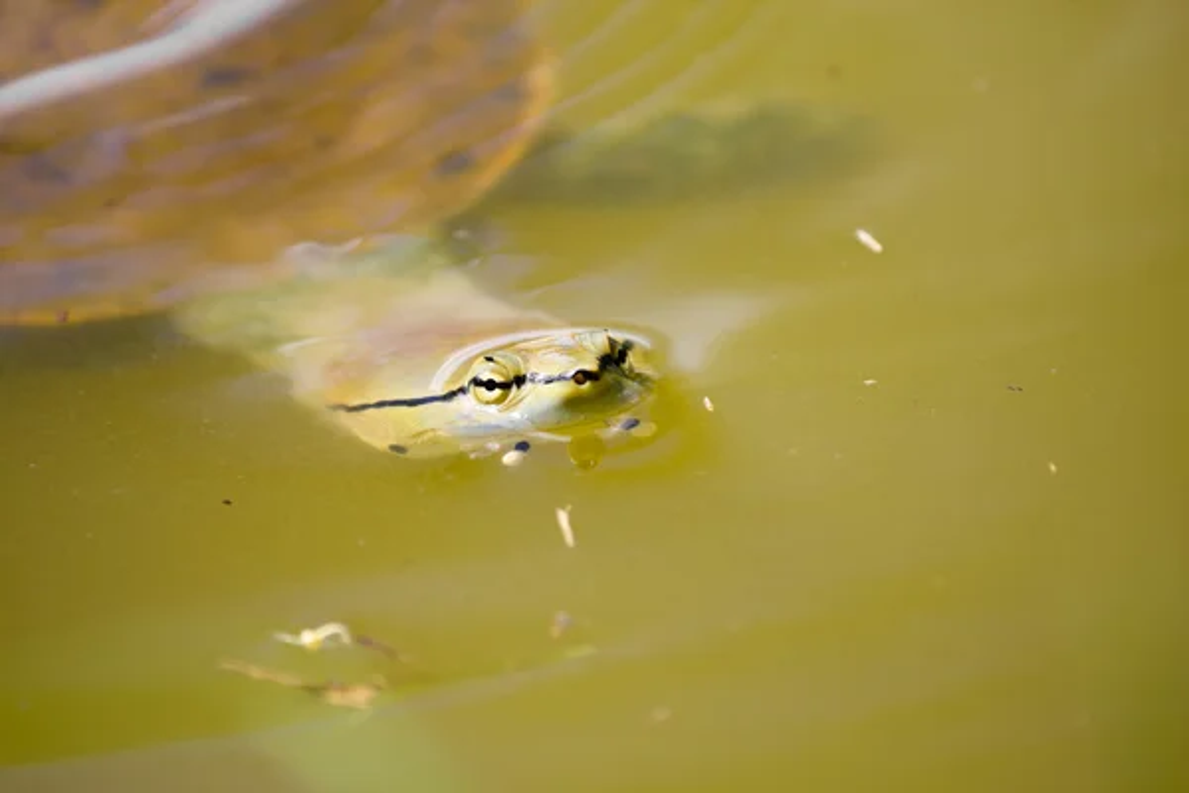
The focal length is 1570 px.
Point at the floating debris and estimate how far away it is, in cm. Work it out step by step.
Position in the image: (316, 688)
Edge pixels: (218, 665), (375, 696)
Apparent span = √((375 - 218)² + (696 - 665)²) = 160 px
Actual span ≈ 2.3 cm
Distance = focal length × actual span / apparent span = 1570 × 2.3 / 160 = 22.6 cm
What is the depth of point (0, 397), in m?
0.26
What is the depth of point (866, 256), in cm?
27.0
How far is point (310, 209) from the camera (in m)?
0.28
